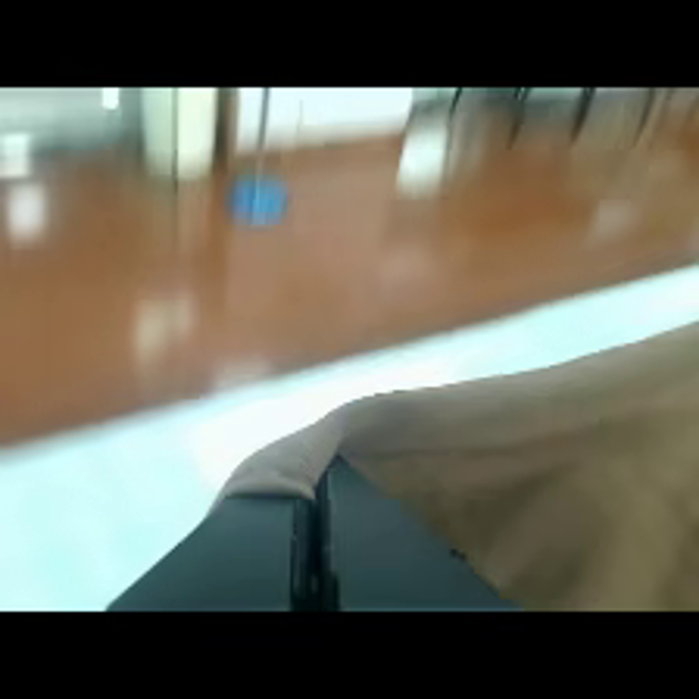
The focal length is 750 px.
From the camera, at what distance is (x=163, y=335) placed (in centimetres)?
103.1

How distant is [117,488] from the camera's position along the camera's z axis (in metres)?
0.830

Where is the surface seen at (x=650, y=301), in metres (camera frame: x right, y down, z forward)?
(0.562, -0.105, 1.295)

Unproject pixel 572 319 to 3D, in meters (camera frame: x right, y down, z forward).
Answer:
(0.402, -0.068, 1.220)

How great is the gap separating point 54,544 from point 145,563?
3.72 inches

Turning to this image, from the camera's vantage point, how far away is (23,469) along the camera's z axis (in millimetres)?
827

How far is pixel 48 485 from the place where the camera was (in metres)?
0.817

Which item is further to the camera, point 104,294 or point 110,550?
point 104,294

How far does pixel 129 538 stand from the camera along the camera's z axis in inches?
30.93

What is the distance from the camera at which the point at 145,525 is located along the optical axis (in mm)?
801

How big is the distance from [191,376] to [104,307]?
182mm

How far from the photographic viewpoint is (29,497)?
2.631 ft

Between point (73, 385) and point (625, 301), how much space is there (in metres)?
0.909

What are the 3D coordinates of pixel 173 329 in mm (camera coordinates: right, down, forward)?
(-212, -45, 1045)

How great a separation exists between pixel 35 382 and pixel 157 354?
157mm

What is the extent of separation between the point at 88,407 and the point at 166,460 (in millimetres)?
125

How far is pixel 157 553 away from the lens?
2.552 feet

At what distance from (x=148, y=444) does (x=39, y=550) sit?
0.177 metres

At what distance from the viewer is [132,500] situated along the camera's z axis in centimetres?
82.2

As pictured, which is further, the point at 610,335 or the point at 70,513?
the point at 610,335
